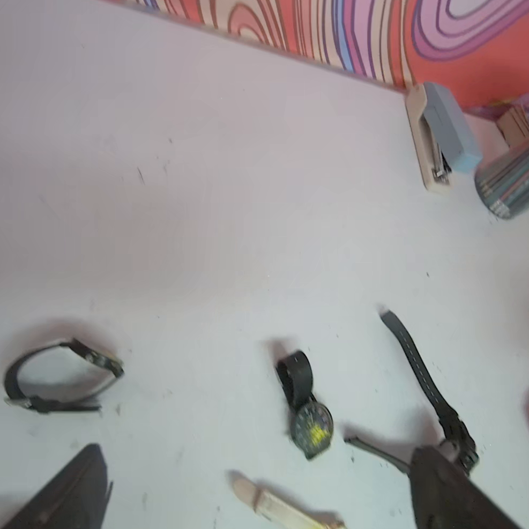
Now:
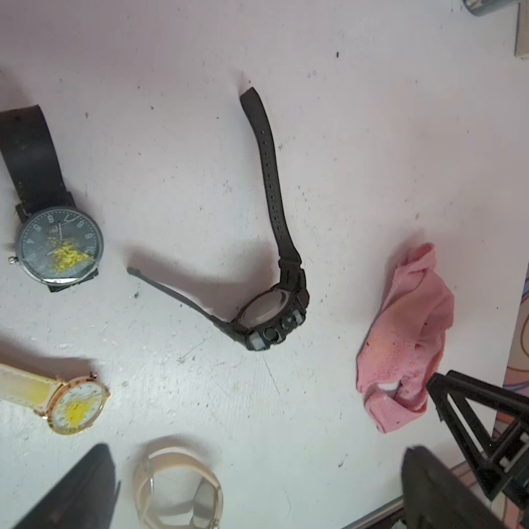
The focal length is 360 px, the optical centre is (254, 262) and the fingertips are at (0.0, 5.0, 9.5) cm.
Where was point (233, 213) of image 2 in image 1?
[396, 390]
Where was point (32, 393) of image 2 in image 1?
out of view
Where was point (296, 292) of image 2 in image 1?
[463, 439]
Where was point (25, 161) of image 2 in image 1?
[300, 379]
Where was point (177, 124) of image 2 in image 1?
[351, 341]
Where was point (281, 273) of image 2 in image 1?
[444, 429]
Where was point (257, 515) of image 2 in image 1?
out of view
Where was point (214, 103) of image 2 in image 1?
[366, 324]
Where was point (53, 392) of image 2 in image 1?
out of view
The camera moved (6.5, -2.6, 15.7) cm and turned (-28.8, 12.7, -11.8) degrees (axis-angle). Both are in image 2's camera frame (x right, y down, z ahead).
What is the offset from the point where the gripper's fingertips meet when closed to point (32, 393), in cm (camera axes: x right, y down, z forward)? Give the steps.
Match in image 1: out of view, so can't triangulate
Depth ≈ 18.4 cm
Right of the camera ≈ -11.4 cm
Down from the camera ≈ 6.3 cm
From the fingertips = (right, down, depth) - fingertips = (-11.4, 6.3, 18.4) - (0.0, 5.0, 9.5) = (-11.4, 1.3, 8.9) cm
Between the fingers? no
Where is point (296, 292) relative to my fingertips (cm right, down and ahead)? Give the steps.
Match in image 1: (463, 439)
Lens distortion: small, but non-square pixels can throw off triangulation
Depth ≈ 24.1 cm
Right of the camera = (x - centre x) · depth / focal length = (296 - 254) · 24.1 / 360 = 2.8 cm
Down from the camera = (y - centre y) · depth / focal length = (292 - 262) · 24.1 / 360 = 2.0 cm
From the fingertips = (right, down, depth) - fingertips = (2.8, 2.0, 24.1) - (0.0, 5.0, 9.5) = (2.8, -3.0, 14.6) cm
Between the fingers? no
